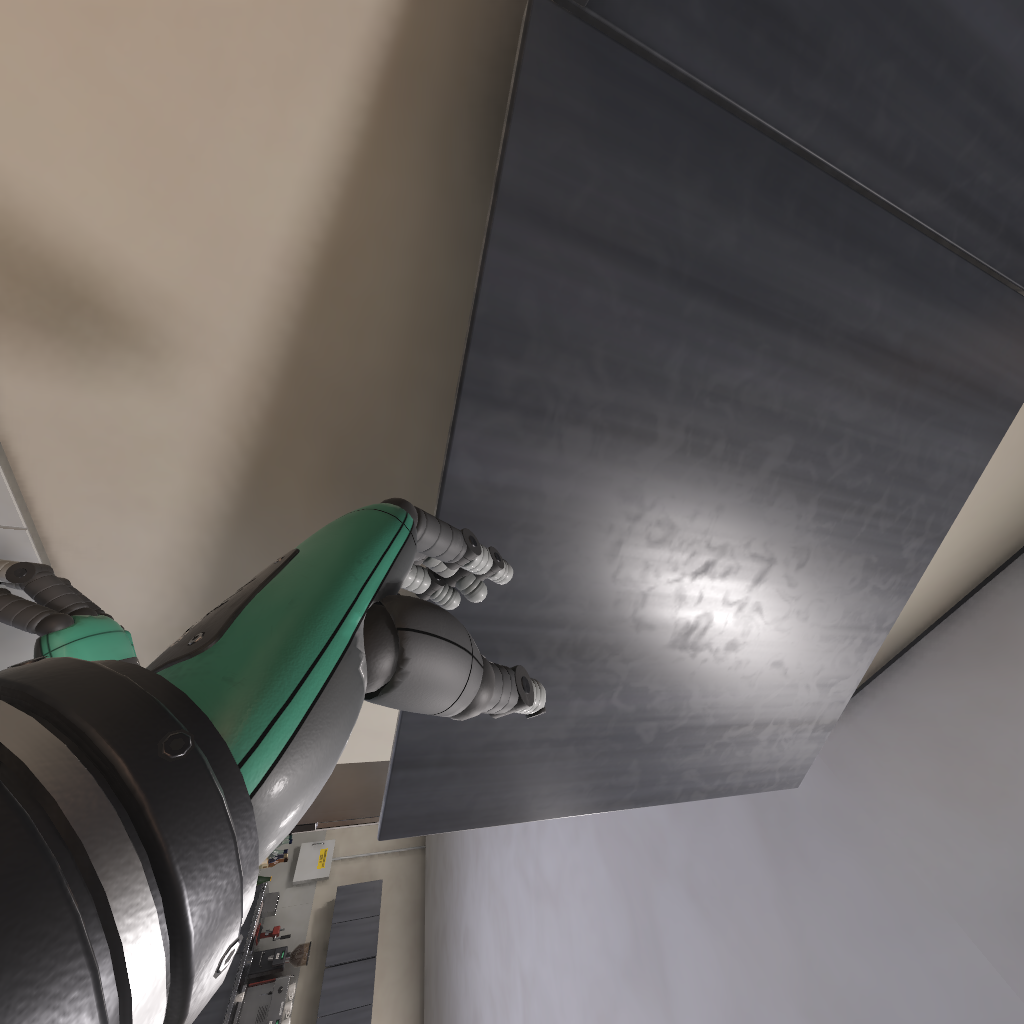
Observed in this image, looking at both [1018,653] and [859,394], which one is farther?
[1018,653]

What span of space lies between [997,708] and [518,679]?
41.91 inches

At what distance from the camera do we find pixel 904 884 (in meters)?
0.74

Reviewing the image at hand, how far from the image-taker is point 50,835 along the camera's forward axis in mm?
39

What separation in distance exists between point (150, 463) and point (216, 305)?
153 mm

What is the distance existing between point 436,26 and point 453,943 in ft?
17.94

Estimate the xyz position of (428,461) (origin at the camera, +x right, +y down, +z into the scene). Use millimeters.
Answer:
(-83, -50, 358)

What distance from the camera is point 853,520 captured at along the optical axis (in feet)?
1.22

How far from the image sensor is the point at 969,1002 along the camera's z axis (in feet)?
2.11

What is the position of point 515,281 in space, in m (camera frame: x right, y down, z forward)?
(0.002, -0.144, 0.225)

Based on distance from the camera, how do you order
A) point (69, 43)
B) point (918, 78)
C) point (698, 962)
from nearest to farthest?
point (69, 43), point (918, 78), point (698, 962)

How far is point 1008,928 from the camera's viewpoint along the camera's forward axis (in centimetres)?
61.7

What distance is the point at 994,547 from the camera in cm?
64.2

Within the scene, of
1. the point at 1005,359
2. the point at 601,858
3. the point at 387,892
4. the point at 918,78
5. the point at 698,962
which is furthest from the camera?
the point at 387,892

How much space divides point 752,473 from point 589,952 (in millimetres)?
2383

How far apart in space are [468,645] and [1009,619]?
1.09 metres

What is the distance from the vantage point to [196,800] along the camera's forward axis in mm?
48

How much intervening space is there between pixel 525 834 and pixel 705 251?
3104 millimetres

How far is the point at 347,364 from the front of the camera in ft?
0.98

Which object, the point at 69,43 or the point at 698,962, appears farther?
the point at 698,962

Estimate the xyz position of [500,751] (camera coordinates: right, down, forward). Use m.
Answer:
(-0.011, 0.234, 0.351)

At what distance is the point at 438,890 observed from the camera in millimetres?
4227

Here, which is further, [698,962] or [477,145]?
[698,962]
